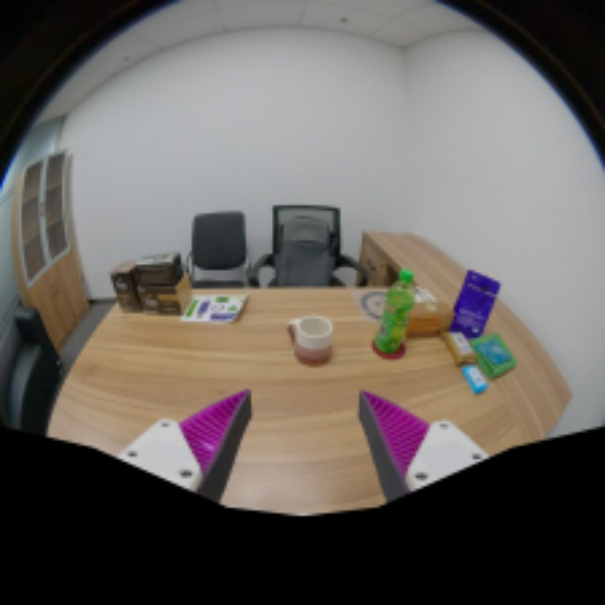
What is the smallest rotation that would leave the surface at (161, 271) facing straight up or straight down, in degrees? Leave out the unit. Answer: 86
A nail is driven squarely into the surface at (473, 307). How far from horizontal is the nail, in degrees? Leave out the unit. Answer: 11
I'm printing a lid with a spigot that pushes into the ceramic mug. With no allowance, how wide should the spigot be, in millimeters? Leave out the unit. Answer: 64
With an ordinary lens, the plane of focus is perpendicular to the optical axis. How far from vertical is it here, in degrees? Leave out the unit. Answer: 33
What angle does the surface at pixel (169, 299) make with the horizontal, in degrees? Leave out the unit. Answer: 89
